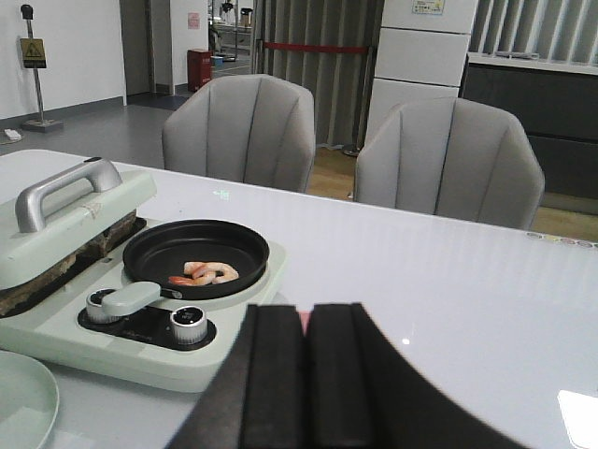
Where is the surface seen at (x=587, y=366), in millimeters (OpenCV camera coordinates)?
(326, 171, 519)

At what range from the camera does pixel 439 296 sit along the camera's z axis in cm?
63.2

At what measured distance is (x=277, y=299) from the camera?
0.59 m

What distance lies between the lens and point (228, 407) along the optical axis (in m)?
0.07

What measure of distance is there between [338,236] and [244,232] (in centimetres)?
23.3

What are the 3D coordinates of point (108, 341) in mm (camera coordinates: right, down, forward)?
(-164, 112, 406)

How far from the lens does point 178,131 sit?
1.39m

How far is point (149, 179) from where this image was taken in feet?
1.95

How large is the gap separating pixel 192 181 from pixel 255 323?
2.962 feet

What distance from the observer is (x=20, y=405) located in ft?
1.31

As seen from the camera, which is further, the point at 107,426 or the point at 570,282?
the point at 570,282

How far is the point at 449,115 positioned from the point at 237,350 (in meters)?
1.32

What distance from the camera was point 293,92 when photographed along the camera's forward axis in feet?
4.55

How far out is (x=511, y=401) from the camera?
1.510ft

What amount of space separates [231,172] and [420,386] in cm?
142.5

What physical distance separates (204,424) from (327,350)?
0.03m

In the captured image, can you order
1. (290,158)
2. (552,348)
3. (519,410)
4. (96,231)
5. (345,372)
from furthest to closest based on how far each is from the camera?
1. (290,158)
2. (552,348)
3. (96,231)
4. (519,410)
5. (345,372)

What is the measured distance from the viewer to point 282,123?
1.37 meters

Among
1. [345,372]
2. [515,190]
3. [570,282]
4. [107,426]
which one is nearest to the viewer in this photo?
[345,372]

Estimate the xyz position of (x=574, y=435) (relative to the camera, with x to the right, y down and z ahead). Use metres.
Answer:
(0.256, 0.204, 0.426)

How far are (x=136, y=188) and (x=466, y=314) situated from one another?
1.459 feet

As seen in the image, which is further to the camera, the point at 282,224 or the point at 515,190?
the point at 515,190
